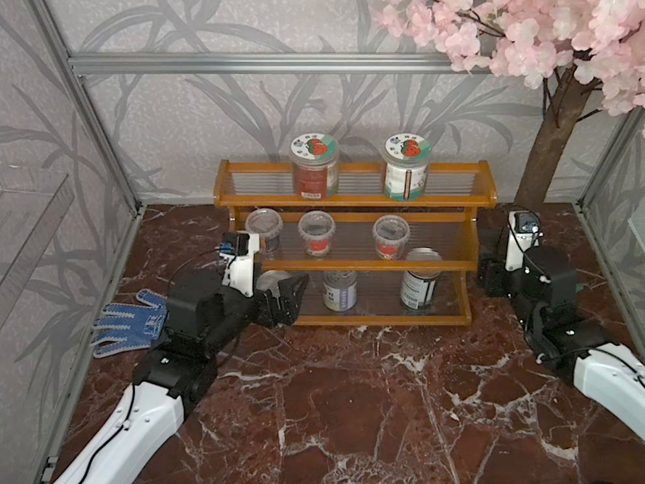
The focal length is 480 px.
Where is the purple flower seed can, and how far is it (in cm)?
(340, 290), 95.7 cm
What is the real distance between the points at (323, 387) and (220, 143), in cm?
61.2
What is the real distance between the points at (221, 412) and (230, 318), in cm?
31.6
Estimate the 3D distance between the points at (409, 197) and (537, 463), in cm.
51.5
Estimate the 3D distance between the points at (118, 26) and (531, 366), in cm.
105.0
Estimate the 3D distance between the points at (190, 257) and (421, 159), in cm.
61.6
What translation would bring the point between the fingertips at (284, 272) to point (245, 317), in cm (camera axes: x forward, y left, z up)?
-10.2, 4.5, -5.8
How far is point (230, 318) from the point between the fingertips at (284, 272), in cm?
14.6
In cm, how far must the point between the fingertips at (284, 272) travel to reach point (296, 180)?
15.9
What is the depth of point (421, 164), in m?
0.791
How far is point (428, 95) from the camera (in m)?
1.049
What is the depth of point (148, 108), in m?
1.060
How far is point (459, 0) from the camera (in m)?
0.600
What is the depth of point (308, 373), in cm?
94.1
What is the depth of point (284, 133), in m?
1.116
